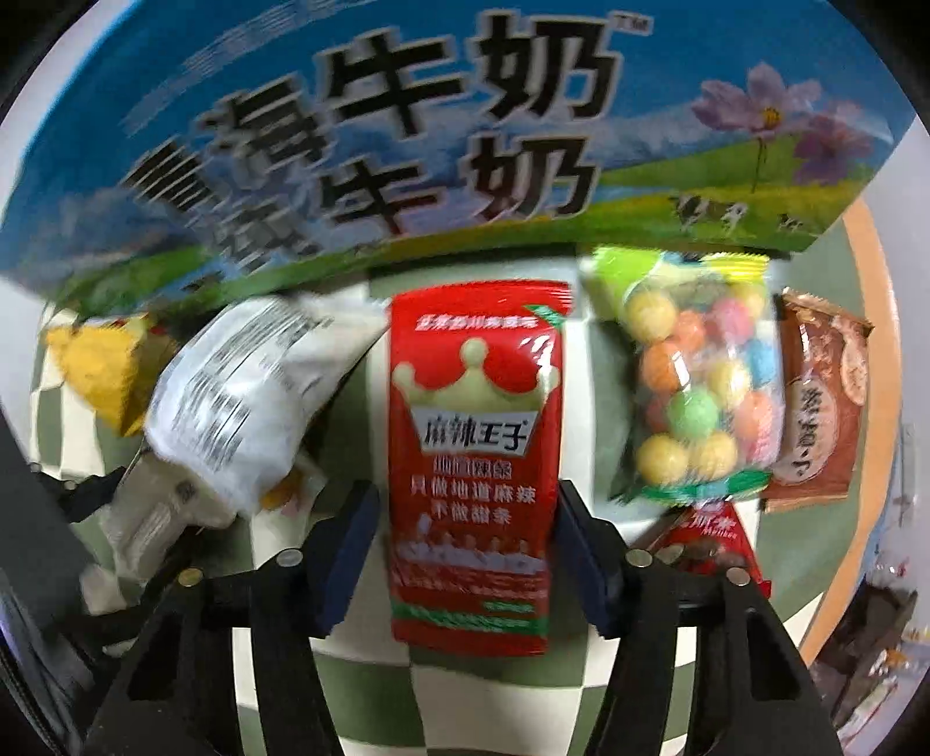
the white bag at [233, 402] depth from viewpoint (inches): 3.7
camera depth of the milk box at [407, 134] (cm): 7.0
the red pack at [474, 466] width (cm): 5.3
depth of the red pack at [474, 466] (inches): 4.1
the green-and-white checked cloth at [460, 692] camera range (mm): 120
